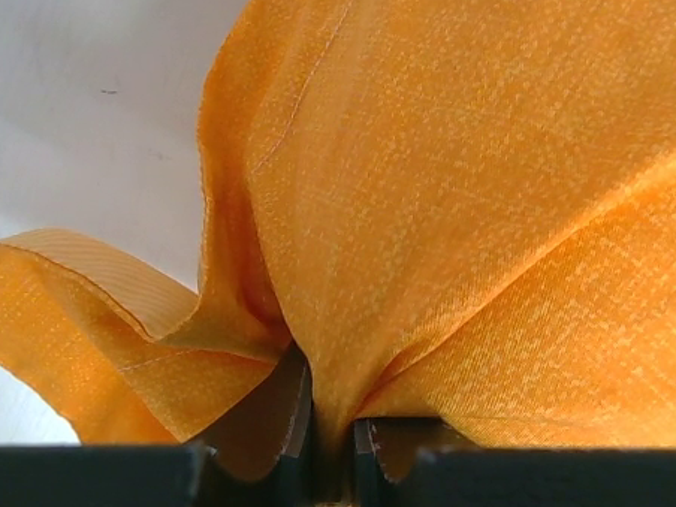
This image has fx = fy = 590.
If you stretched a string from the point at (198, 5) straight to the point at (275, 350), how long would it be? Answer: 0.174 m
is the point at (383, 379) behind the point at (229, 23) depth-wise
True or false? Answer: false
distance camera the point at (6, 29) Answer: 0.230 m
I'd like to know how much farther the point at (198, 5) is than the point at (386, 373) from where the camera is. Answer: 0.148 m
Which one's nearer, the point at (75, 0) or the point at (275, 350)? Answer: the point at (275, 350)
